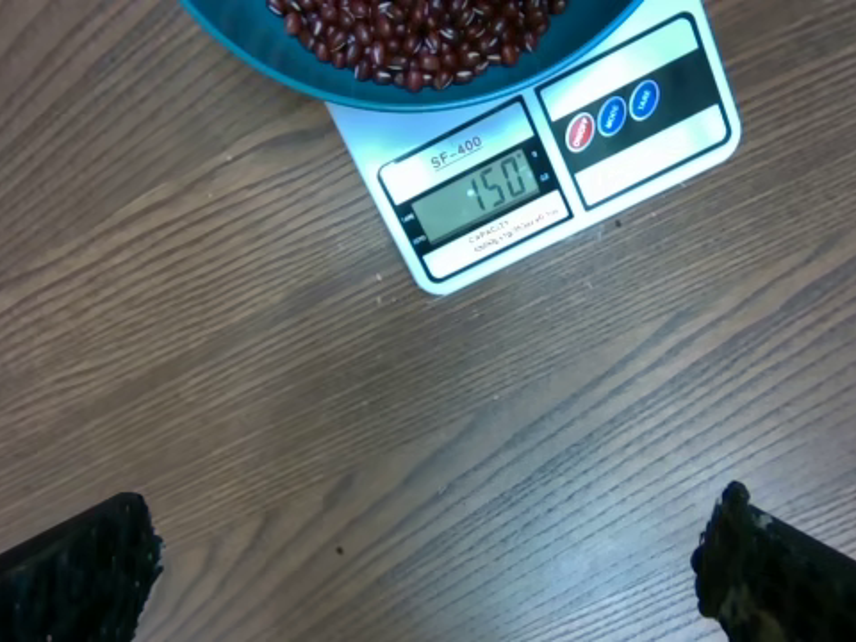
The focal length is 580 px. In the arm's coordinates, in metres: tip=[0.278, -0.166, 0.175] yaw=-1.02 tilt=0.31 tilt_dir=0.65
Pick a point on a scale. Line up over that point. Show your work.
Scale: pixel (498, 175)
Going straight down, the gripper lands at: (450, 337)
Offset right in the picture: about 0.020 m
Offset up in the picture: about 0.073 m
Picture right, in the arm's axes = (cos(yaw), sin(yaw)) = (cos(-1.02), sin(-1.02)) = (0.523, -0.852)
Picture up, in the arm's axes = (-sin(yaw), cos(yaw)) = (0.852, 0.523)
Move = offset right * picture right + offset up * picture up = 0.020 * (0.523, -0.852) + 0.073 * (0.852, 0.523) = (0.073, 0.021) m
New position = tip + move = (0.278, -0.166) + (0.073, 0.021) = (0.351, -0.145) m
Length of the move = sqrt(0.073^2 + 0.021^2) = 0.076 m
Lined up before the move (within 0.02 m)? 0.076 >= 0.02, so no
